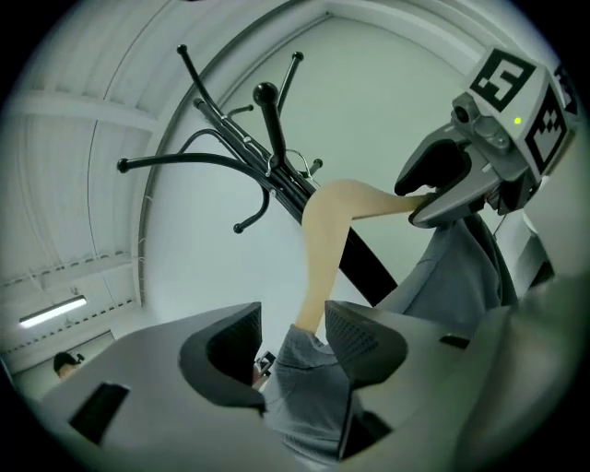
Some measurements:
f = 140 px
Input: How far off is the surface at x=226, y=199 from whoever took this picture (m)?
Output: 0.718 m.
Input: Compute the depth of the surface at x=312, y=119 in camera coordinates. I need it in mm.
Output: 664 mm.
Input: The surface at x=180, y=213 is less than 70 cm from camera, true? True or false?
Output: False.
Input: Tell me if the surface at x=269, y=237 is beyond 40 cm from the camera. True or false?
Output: True.
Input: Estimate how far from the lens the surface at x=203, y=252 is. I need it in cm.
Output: 88.2 cm.
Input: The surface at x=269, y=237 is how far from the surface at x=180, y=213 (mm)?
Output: 853 mm.
